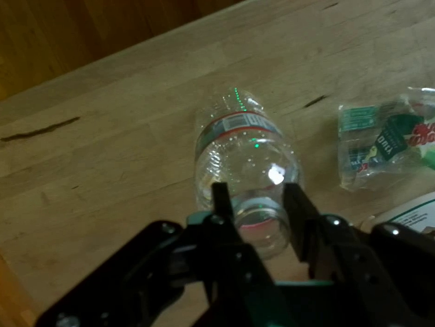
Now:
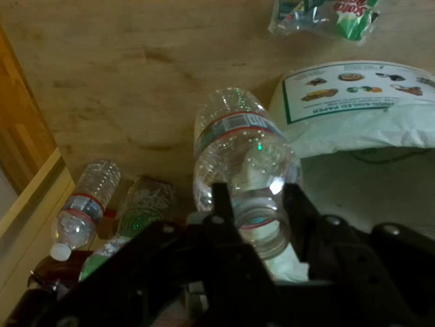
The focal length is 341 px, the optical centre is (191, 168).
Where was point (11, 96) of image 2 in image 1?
[13, 283]
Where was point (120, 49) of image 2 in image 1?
hidden
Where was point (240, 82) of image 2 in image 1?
hidden
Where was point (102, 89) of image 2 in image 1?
hidden
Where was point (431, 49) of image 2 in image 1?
out of view
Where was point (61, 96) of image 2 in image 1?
hidden
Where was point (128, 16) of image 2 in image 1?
[161, 211]
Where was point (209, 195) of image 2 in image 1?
moved
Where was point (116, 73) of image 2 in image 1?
hidden
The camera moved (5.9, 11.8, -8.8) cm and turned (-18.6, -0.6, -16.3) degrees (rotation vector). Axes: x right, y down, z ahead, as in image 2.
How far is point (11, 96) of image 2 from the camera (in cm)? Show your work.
Match in image 1: (13, 283)
Lens distortion: small
Corrected for the turn = (13, 283) rotated by (18.6, 0.6, 16.3) degrees = (14, 118)
Shift in y = 118 − 96 = 22 px
Pixels from centre = 118 − 168 = -50 px
Depth = (focal length × move down − pixels from centre × move ahead) / shift = (341 × 11.8 − (-50) × (-8.8)) / 22 = (4023.8 − 440) / 22 = 3583.8 / 22 = 162.9 cm
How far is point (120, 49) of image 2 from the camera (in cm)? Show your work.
Match in image 1: hidden, so can't triangulate
Estimated depth ≈ 48.1 cm
